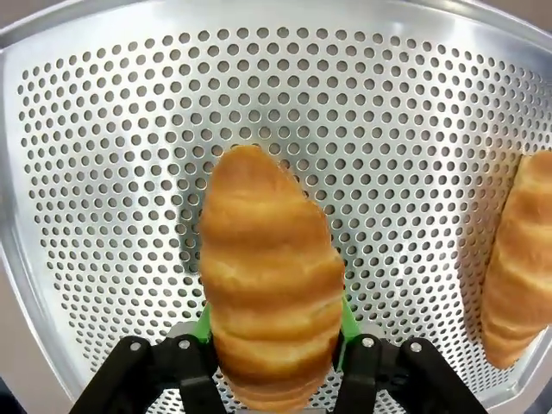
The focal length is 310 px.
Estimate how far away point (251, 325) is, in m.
0.10
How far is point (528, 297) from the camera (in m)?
0.12
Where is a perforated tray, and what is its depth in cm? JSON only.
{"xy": [403, 109], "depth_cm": 12.6}
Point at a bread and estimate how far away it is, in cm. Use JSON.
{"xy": [271, 267], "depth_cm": 9.6}
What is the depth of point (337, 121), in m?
0.13
